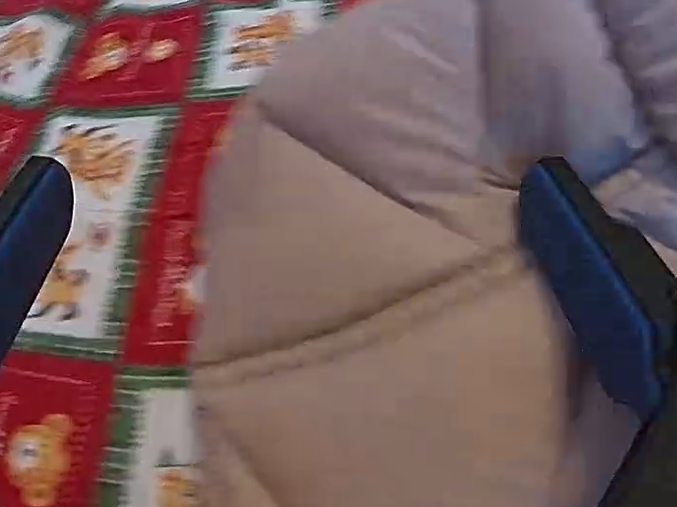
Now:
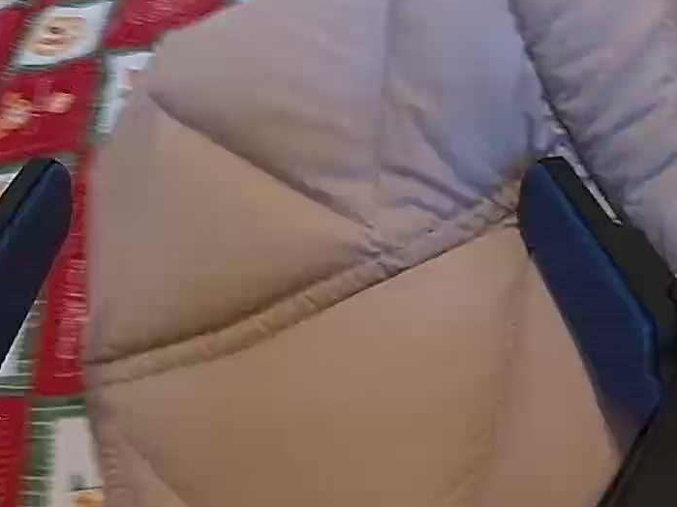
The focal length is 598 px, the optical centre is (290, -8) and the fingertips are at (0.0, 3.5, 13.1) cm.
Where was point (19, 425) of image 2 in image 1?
[104, 392]
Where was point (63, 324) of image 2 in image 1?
[161, 289]
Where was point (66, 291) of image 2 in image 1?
[165, 255]
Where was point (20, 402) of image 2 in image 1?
[107, 367]
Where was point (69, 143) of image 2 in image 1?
[171, 94]
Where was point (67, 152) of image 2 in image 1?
[167, 103]
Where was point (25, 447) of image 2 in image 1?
[108, 416]
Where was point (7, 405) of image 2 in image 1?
[90, 370]
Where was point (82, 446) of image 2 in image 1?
[175, 420]
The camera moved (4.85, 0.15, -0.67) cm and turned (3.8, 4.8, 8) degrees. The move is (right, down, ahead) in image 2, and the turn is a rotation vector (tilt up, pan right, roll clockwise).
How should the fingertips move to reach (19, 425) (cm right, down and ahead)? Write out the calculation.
Same point in image 1: (104, 392)
Lens distortion: too large to triangulate
Estimated depth ≈ 18.7 cm
Right of the camera ≈ -11.7 cm
Down from the camera ≈ 18.7 cm
From the fingertips = (right, down, depth) - fingertips = (-11.7, 18.7, 18.7) - (0.0, 3.5, 13.1) = (-11.7, 15.2, 5.6) cm
Between the fingers? no
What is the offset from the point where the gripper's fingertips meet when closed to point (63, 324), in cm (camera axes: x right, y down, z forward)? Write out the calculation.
Same point in image 1: (161, 289)
Lens distortion: too large to triangulate
Estimated depth ≈ 23.3 cm
Right of the camera ≈ -10.6 cm
Down from the camera ≈ 15.5 cm
From the fingertips = (right, down, depth) - fingertips = (-10.6, 15.5, 23.3) - (0.0, 3.5, 13.1) = (-10.6, 12.0, 10.2) cm
Between the fingers? no
